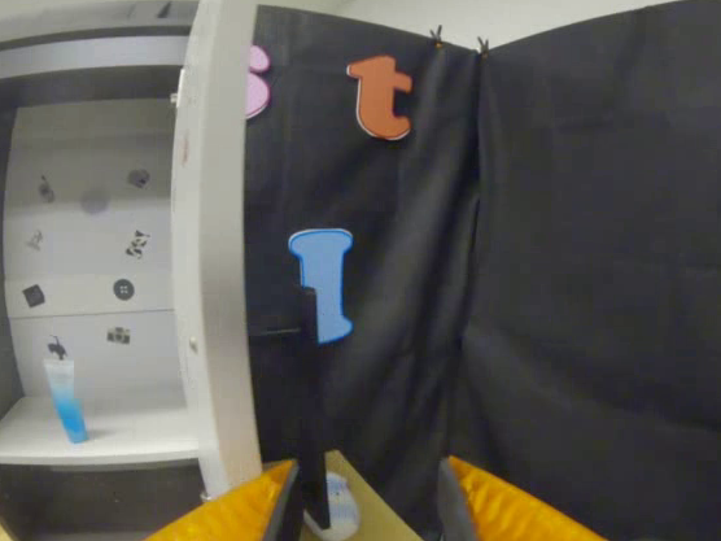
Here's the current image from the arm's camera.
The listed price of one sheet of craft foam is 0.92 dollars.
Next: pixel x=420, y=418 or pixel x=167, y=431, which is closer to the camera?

Pixel x=167, y=431

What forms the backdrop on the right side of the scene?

A black fabric curtain

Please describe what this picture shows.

The picture shows an open cabinet with a blue and white tube on its shelf, beside a black curtain decorated with colourful letters, with orange gripper fingers at the bottom edge.

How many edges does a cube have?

Twelve edges

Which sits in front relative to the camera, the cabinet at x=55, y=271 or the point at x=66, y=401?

The point at x=66, y=401

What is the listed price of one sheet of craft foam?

0.92 dollars

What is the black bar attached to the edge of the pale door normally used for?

It is normally used as a handle for pulling the door open or closed.

